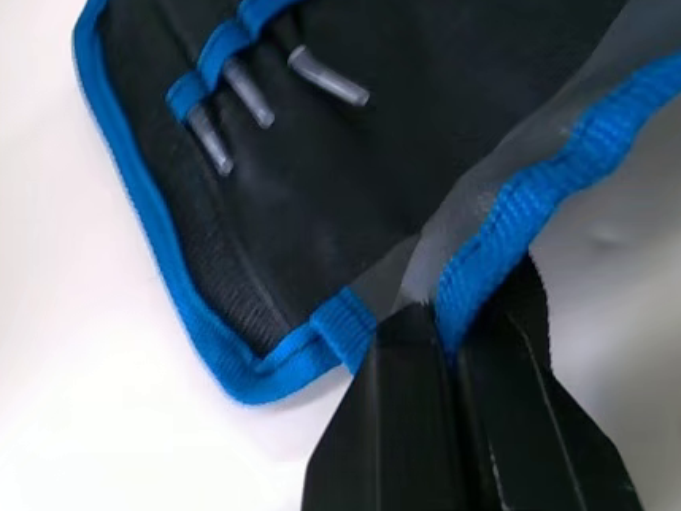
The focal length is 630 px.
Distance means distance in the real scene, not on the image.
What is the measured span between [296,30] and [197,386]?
9.0 centimetres

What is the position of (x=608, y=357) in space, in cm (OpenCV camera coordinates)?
(4.3, 1.7, 9.8)

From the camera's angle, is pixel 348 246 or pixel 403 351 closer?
pixel 403 351

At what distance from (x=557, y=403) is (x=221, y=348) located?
0.096 meters

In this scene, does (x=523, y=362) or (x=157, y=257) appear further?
(x=157, y=257)

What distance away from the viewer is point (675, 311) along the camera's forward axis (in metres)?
0.095

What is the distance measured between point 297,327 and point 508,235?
0.066 metres

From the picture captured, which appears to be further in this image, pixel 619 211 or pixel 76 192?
pixel 76 192

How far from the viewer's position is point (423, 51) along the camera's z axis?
136 millimetres

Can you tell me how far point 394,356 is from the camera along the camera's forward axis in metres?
0.072

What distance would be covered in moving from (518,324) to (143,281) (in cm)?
11.5

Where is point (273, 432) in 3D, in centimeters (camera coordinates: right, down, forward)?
(-1.4, 3.9, 13.7)

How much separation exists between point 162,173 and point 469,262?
11.3 cm

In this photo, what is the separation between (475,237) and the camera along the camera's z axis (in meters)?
0.082

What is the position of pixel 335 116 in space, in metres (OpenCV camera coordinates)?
(-0.001, -0.032, 0.145)

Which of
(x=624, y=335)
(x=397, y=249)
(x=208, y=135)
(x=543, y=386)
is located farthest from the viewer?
(x=208, y=135)

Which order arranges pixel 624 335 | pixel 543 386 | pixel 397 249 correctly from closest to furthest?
pixel 543 386, pixel 624 335, pixel 397 249

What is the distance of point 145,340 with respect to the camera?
16.6 cm

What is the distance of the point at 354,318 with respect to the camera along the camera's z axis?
12.5 cm

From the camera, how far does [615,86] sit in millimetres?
84

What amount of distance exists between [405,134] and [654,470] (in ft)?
0.265

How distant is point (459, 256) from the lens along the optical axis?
0.272 ft

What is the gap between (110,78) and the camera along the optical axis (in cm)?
19.0
